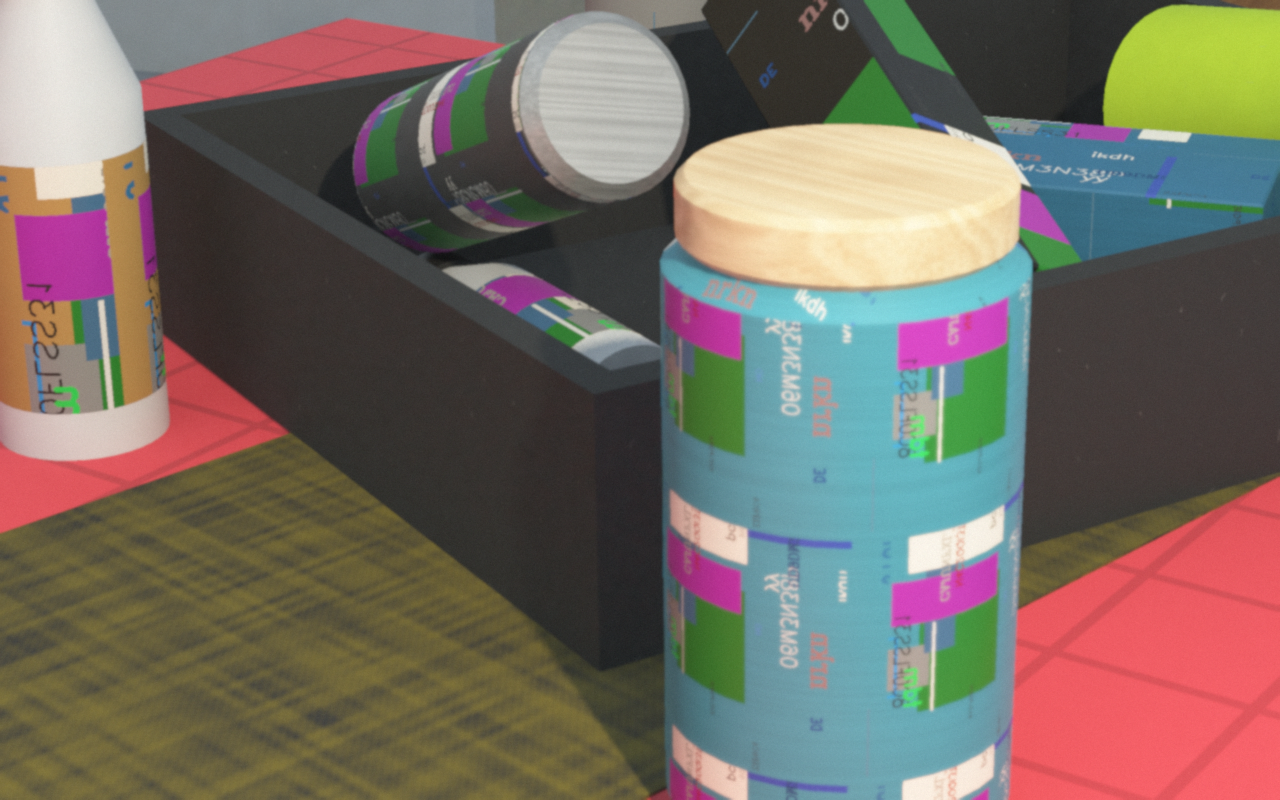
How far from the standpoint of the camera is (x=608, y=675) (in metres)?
0.665

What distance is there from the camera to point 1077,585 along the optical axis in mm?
711

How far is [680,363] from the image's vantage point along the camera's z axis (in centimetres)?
54.9

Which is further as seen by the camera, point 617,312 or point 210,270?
point 617,312

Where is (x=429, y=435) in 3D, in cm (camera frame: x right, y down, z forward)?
(-5.7, 1.0, 72.7)

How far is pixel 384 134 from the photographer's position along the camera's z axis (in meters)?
0.819

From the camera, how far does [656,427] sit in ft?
2.139

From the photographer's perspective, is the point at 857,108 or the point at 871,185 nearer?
the point at 871,185

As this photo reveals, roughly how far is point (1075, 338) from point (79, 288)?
0.289 m

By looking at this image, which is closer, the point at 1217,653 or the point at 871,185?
the point at 871,185

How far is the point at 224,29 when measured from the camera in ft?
14.845

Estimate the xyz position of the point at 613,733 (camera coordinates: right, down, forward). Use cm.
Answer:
(-0.6, 8.0, 63.8)

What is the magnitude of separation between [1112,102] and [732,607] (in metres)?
0.410

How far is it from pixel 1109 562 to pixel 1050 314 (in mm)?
71

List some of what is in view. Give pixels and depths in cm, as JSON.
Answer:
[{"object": "can", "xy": [524, 135], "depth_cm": 73.0}]

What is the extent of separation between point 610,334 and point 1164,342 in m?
0.156

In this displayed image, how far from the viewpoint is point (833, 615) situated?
21.50 inches

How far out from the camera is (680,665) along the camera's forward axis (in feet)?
1.891
